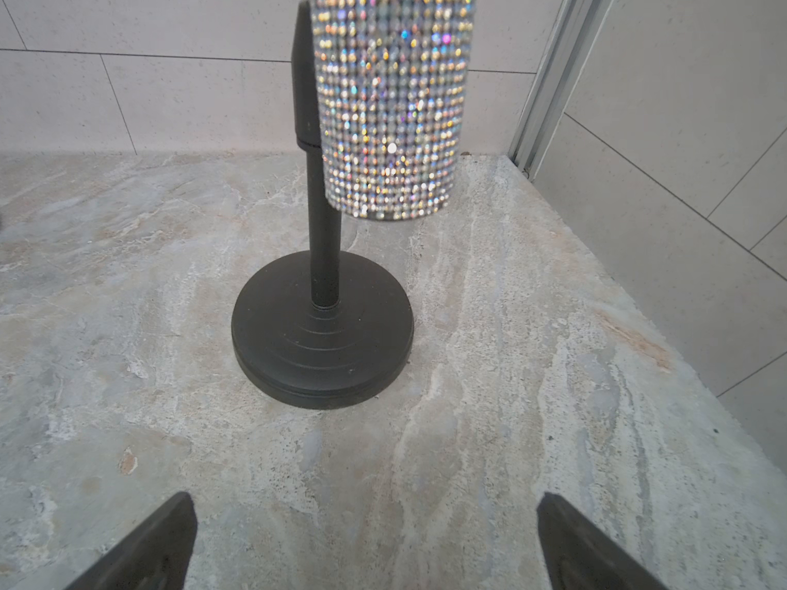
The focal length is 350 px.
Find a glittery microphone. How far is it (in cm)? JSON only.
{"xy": [391, 31], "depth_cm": 7.1}
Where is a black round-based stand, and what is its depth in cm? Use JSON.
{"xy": [323, 316], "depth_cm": 20.4}
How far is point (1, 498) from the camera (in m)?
0.153
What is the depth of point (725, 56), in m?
0.247
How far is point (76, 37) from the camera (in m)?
0.307
